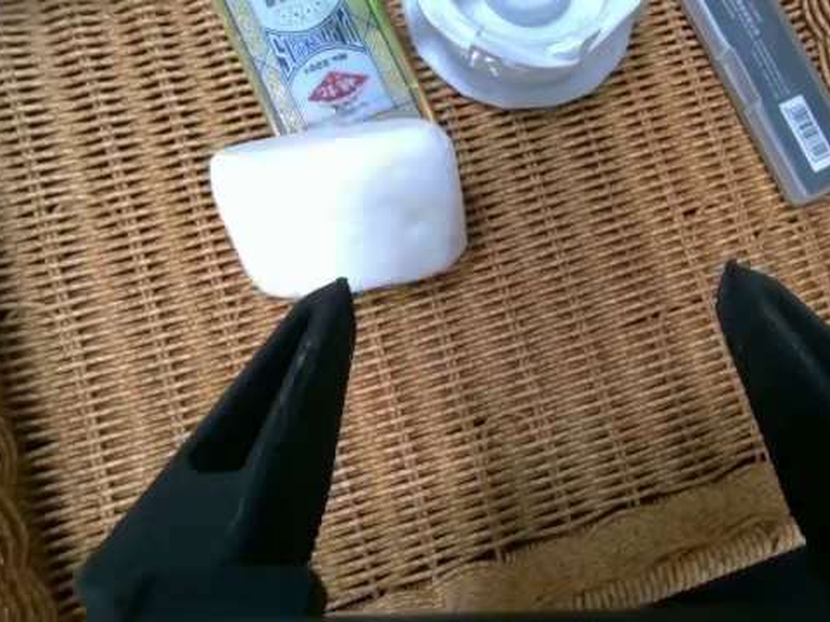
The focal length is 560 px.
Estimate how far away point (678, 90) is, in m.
0.26
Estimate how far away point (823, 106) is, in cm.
24.8
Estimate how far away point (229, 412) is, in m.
0.08
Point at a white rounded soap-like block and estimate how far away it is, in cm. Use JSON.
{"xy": [339, 206], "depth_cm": 18.7}
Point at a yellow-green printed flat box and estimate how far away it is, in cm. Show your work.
Pixel: (315, 61)
Endpoints: (246, 68), (396, 48)
Size in the image = √((396 - 246)² + (68 - 48)²) = 151 px
True size ≈ 6.1 cm
Distance = focal length · true size / size in the image = 560 · 6.1 / 151 = 22.6 cm
